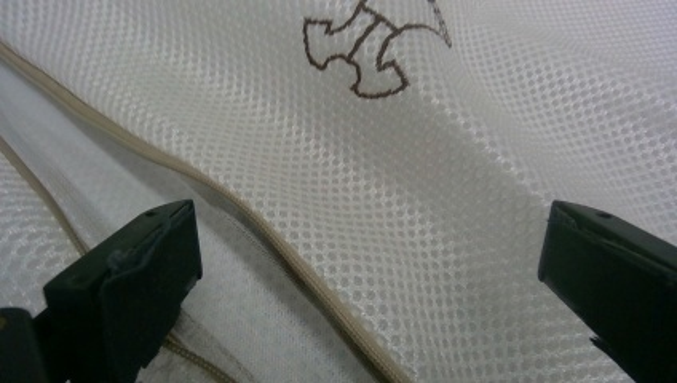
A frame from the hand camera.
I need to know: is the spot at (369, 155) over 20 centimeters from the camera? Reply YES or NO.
NO
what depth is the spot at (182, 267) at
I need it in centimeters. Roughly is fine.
8 centimeters
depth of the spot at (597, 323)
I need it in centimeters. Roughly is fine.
7 centimeters
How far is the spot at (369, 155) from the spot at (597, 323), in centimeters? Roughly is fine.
8 centimeters
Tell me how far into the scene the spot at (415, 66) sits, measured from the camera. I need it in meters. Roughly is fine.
0.13 meters
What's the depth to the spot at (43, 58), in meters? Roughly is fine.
0.15 meters
